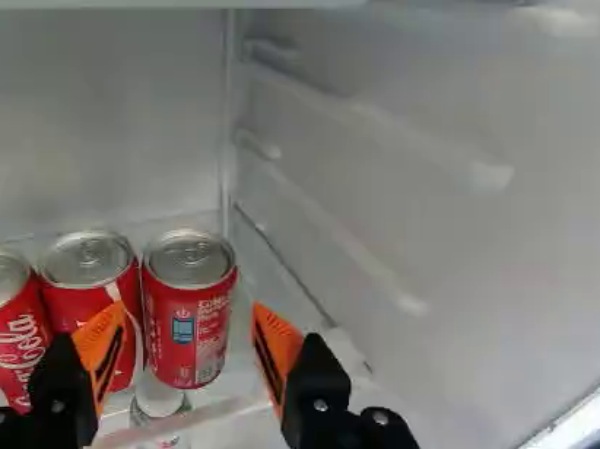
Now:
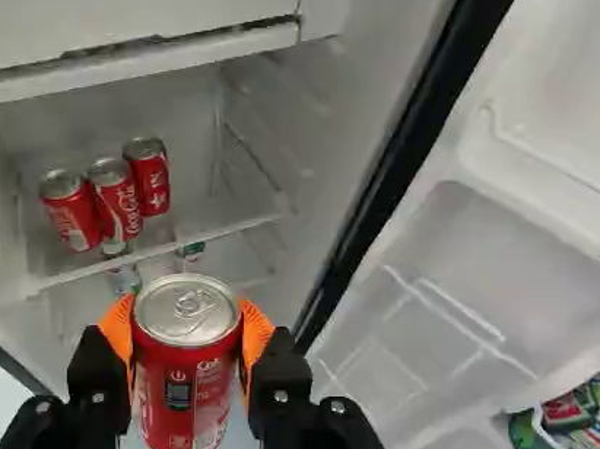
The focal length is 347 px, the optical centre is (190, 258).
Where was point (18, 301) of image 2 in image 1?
out of view
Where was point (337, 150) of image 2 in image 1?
[534, 277]
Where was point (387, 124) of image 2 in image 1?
out of view
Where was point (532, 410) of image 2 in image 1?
out of view
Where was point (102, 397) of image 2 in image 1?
on the gripper
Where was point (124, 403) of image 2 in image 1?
on the gripper
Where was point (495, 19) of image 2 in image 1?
out of view
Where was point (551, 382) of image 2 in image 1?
out of view
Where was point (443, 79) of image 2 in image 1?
out of view
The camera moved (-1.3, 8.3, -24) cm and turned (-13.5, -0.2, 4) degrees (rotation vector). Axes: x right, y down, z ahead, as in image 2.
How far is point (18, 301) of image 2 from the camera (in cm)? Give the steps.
Match in image 1: out of view, so can't triangulate
Depth by eye ≈ 42.4 cm
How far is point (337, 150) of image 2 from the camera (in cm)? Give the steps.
Match in image 1: (534, 277)
Lens distortion: too large to triangulate
Depth by eye ≈ 38.6 cm
